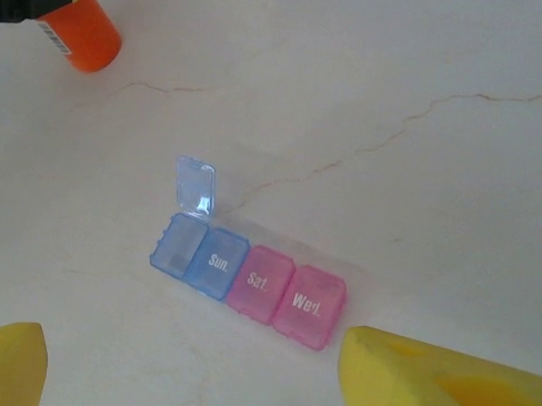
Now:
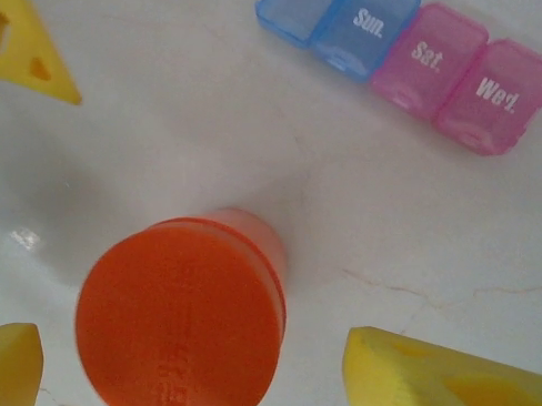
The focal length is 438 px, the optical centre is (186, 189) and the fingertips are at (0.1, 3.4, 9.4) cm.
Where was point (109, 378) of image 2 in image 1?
out of view
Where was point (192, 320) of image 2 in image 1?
out of view
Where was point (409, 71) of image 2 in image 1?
[247, 292]
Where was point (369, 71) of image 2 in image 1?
[223, 294]
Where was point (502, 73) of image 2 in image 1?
[307, 289]
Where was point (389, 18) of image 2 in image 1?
[230, 258]
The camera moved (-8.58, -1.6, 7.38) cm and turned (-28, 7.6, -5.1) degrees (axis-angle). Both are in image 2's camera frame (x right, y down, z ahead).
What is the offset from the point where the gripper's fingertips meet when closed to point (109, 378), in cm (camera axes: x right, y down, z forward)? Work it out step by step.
Same point in image 1: out of view, so can't triangulate
Depth by eye ~ 10.4 cm
Right of the camera = (x - centre x) * depth / focal length = (109 - 186) * 10.4 / 438 = -1.8 cm
Down from the camera = (y - centre y) * depth / focal length = (378 - 189) * 10.4 / 438 = 4.5 cm
From the fingertips = (right, down, depth) - fingertips = (-1.8, 4.5, 10.4) - (0.1, 3.4, 9.4) = (-1.9, 1.1, 1.0) cm
Would closing now pinch that exact spot? maybe
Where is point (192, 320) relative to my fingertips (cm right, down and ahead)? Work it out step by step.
Same point in image 1: out of view, so can't triangulate
Depth by eye ~ 10.1 cm
Right of the camera = (x - centre x) * depth / focal length = (192 - 186) * 10.1 / 438 = 0.1 cm
Down from the camera = (y - centre y) * depth / focal length = (320 - 189) * 10.1 / 438 = 3.0 cm
From the fingertips = (right, down, depth) - fingertips = (0.1, 3.0, 10.1) - (0.1, 3.4, 9.4) = (0.0, -0.4, 0.7) cm
Would closing now pinch that exact spot? maybe
